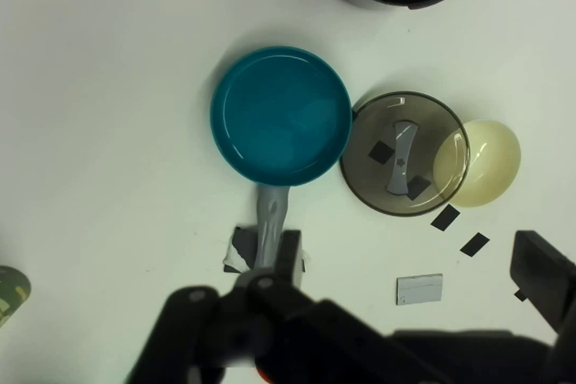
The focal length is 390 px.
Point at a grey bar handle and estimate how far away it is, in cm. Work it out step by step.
Pixel: (404, 127)
Edge pixels: (398, 195), (406, 120)
Apparent size = sqrt((406 - 398)^2 + (195 - 120)^2) = 75 px
Real size: about 7.0 cm
Depth = focal length * real size / apparent size = 390 * 7.0 / 75 = 36.4 cm
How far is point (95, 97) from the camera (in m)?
0.313
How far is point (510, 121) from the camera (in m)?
0.374
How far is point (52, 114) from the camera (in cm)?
31.3
